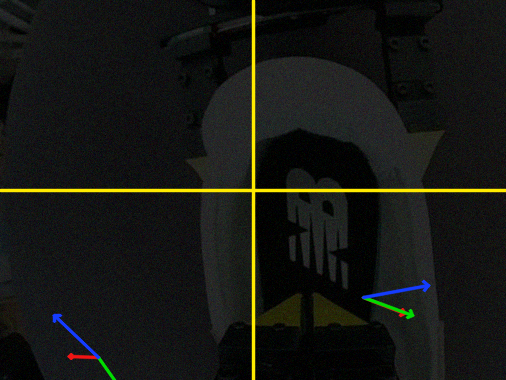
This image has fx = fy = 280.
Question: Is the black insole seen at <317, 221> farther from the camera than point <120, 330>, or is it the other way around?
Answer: point <120, 330>

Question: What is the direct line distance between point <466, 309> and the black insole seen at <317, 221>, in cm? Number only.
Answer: 14.2

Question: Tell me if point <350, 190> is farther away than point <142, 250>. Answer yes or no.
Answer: no

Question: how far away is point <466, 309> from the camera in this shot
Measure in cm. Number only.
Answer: 14.7

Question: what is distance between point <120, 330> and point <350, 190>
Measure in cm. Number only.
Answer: 22.4

